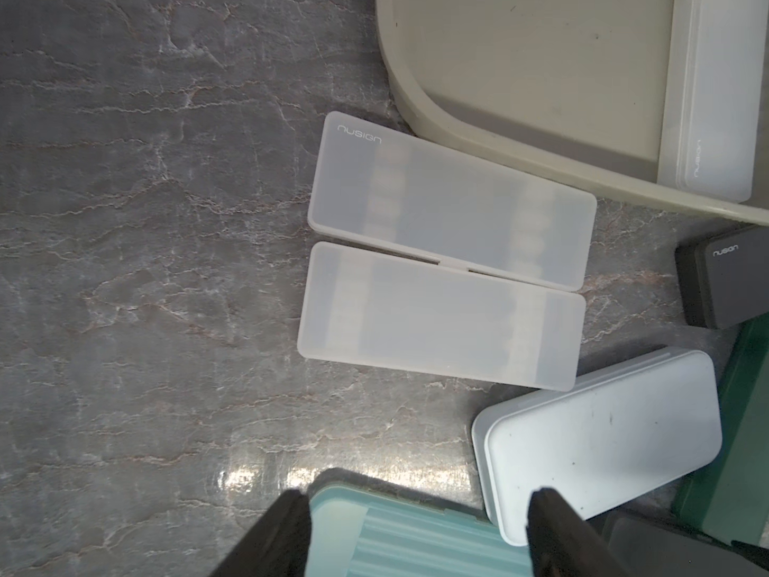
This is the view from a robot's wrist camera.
**Question:** Is the dark green case at x=758, y=410 rightward of where the gripper currently is? Write 1 for yes and 0 for no.
**Answer:** 1

**Question:** Determine if the end effector, advanced 10 cm along its pointing direction, would still be short of the dark green case at x=758, y=410. Write 1 for yes and 0 for no.
**Answer:** 1

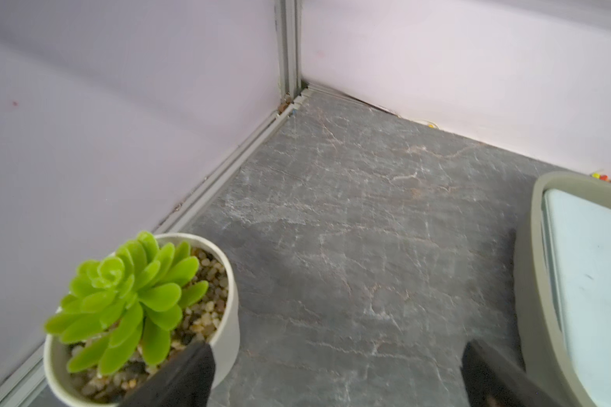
**Question:** Is the small succulent pot at x=227, y=322 rightward of where the gripper currently is? Write 1 for yes and 0 for no.
**Answer:** 0

**Question:** Determine if the end effector, advanced 2.7 cm along its pointing direction, would still be short of the small succulent pot at x=227, y=322. Write 1 for yes and 0 for no.
**Answer:** 1

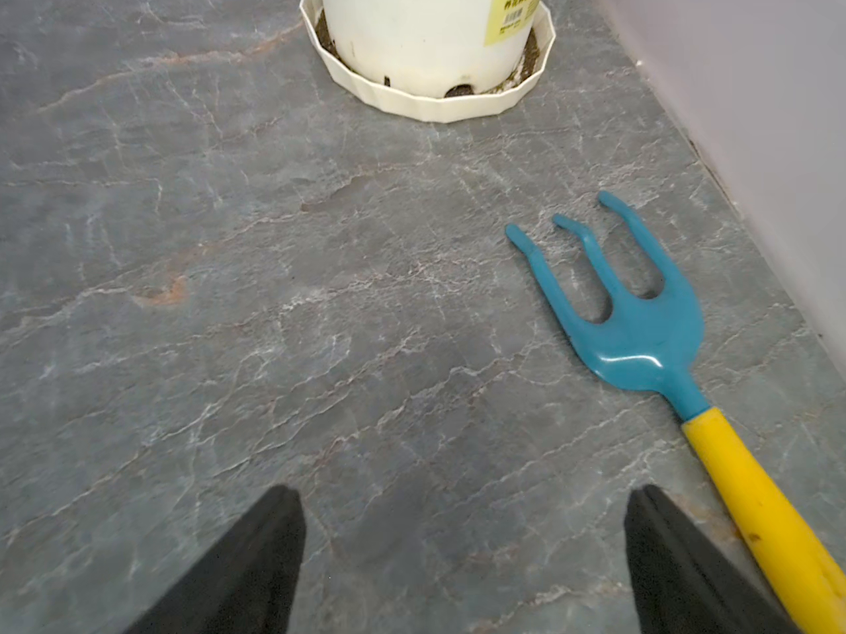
**Question:** Is the blue garden fork at x=632, y=329 rightward of where the gripper currently is? Write 1 for yes and 0 for no.
**Answer:** 1

**Question:** Determine if the end effector, advanced 5.9 cm along its pointing direction, would still be short of the blue garden fork at x=632, y=329. Write 1 for yes and 0 for no.
**Answer:** 1

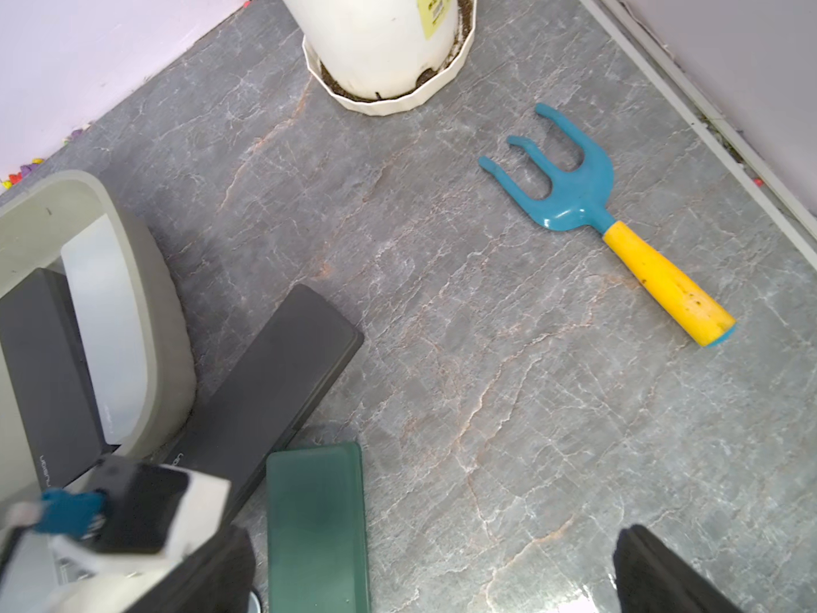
**Question:** Is the storage box at x=157, y=282 rightward of where the gripper currently is? Write 1 for yes and 0 for no.
**Answer:** 0

**Question:** Determine if the end effector, advanced 40 cm along its pointing direction, would still be short of the storage box at x=157, y=282. Write 1 for yes and 0 for no.
**Answer:** 0

